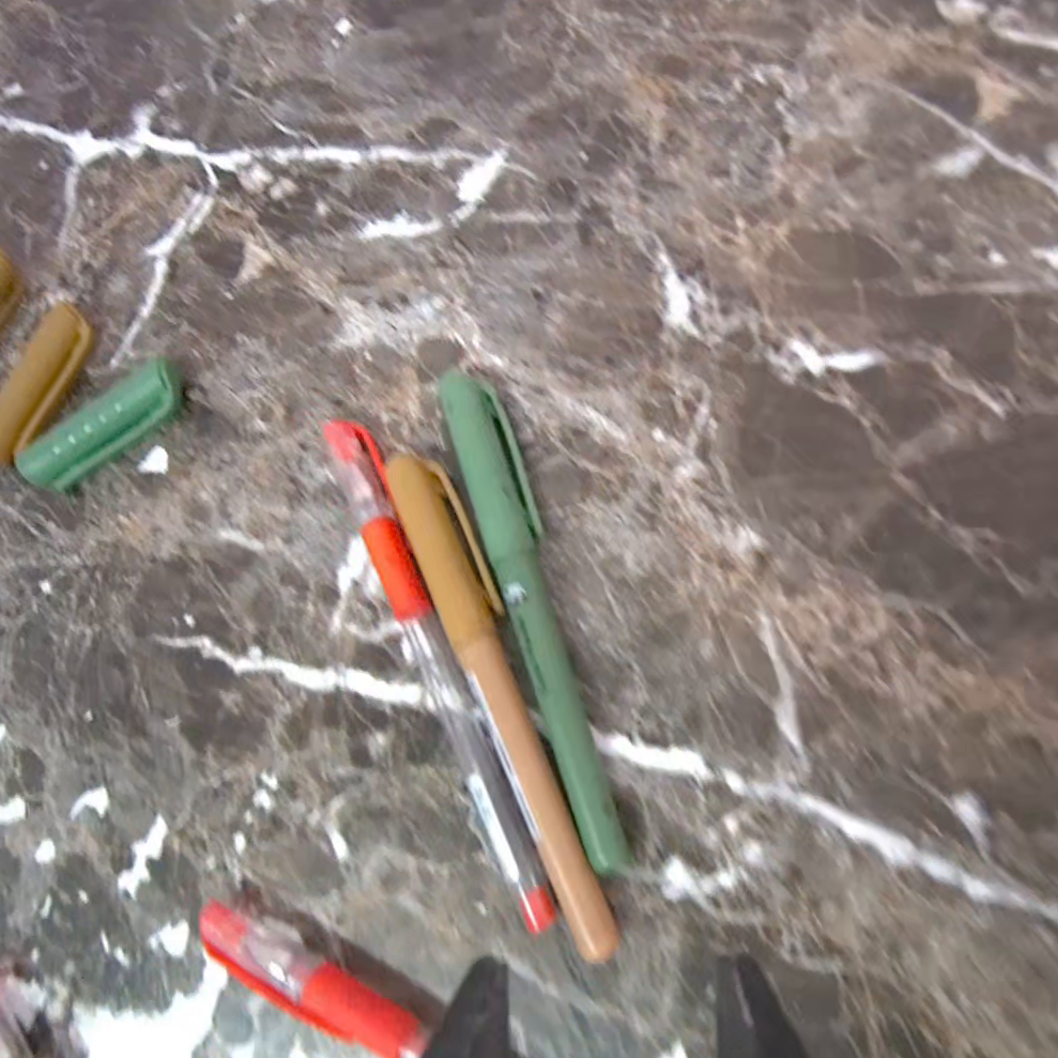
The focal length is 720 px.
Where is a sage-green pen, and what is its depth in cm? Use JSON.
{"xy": [480, 431], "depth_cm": 21.2}
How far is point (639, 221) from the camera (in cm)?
23.5
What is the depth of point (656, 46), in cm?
25.3
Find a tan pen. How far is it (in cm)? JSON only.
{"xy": [431, 511], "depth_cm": 20.8}
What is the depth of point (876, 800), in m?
0.178
